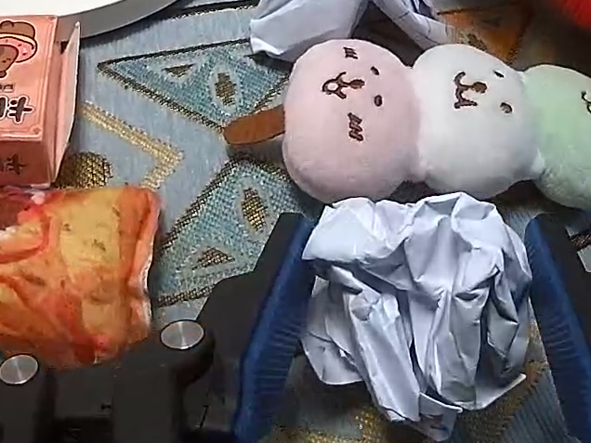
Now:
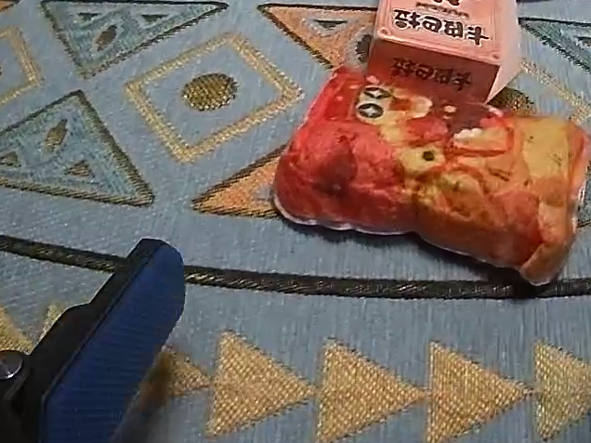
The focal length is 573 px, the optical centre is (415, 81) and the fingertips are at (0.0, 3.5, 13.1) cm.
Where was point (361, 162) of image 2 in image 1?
out of view
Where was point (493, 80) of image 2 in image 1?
[47, 155]
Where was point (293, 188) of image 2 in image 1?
out of view
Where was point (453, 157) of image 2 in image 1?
out of view
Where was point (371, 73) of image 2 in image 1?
out of view
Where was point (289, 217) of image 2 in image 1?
out of view
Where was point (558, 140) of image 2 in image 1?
[100, 220]
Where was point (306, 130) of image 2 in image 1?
out of view
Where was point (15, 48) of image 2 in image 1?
out of view
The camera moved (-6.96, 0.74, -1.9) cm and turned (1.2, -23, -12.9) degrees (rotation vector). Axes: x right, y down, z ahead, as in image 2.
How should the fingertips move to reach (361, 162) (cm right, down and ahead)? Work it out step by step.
Match in image 1: out of view, so can't triangulate
Depth by eye ~ 15.1 cm
Right of the camera = (x - centre x) * depth / focal length = (361 - 415) * 15.1 / 573 = -1.4 cm
Down from the camera = (y - centre y) * depth / focal length = (162 - 81) * 15.1 / 573 = 2.1 cm
Offset = (right, down, depth) - fingertips = (-1.4, 2.1, 15.1) - (0.0, 3.5, 13.1) = (-1.4, -1.4, 2.0) cm
If I closed now, would that point be between the fingertips? no
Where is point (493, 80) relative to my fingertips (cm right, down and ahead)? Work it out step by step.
Match in image 1: (47, 155)
Lens distortion: too large to triangulate
Depth by eye ~ 18.0 cm
Right of the camera = (x - centre x) * depth / focal length = (493 - 415) * 18.0 / 573 = 2.5 cm
Down from the camera = (y - centre y) * depth / focal length = (80 - 81) * 18.0 / 573 = 0.0 cm
Offset = (right, down, depth) - fingertips = (2.5, 0.0, 18.0) - (0.0, 3.5, 13.1) = (2.5, -3.5, 4.9) cm
If I closed now, would that point be between the fingertips? no
